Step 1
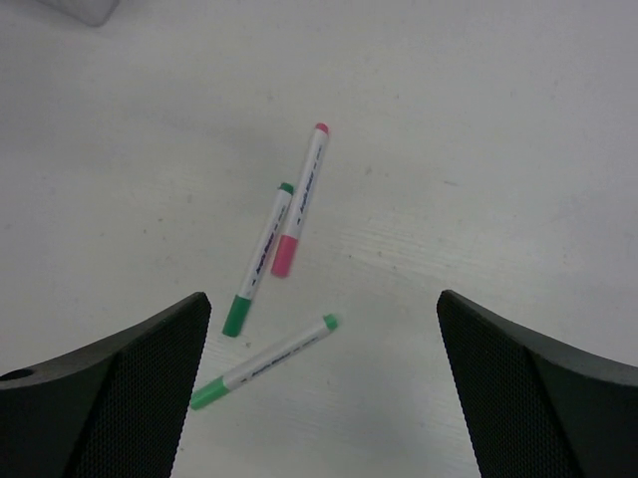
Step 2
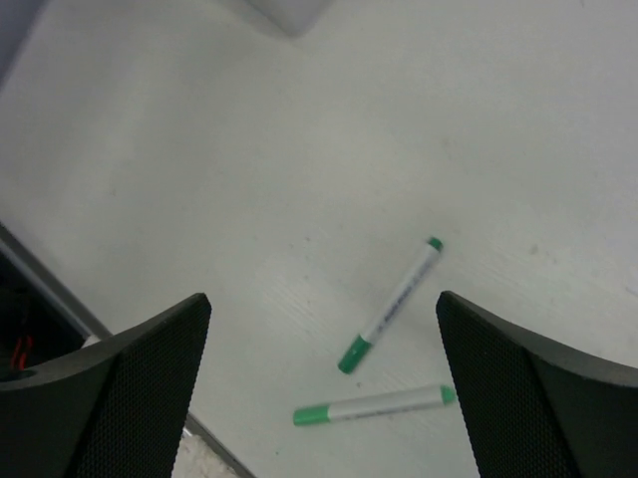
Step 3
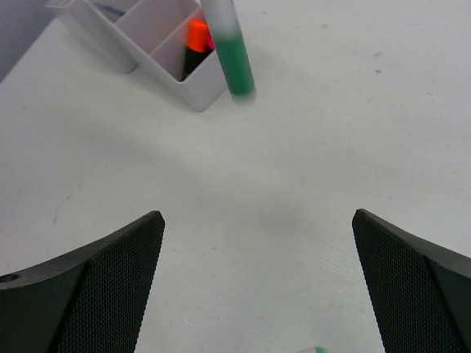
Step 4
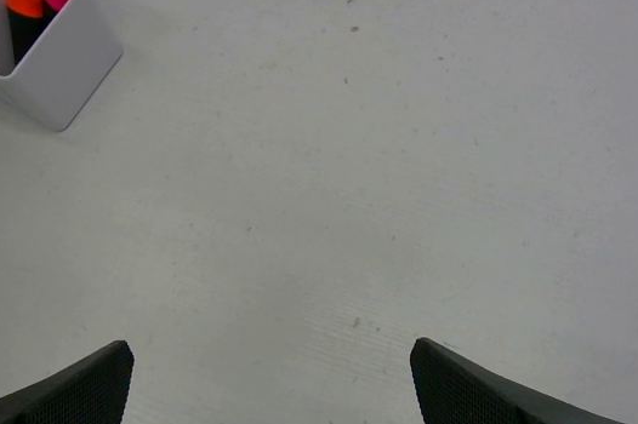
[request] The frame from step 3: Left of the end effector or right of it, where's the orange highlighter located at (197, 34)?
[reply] left
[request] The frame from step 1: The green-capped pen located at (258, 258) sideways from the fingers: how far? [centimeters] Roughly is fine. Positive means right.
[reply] -5
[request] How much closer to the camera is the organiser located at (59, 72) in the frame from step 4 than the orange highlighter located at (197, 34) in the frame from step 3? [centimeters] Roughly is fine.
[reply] 6
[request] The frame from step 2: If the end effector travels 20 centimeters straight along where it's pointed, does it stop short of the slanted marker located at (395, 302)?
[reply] Nope.
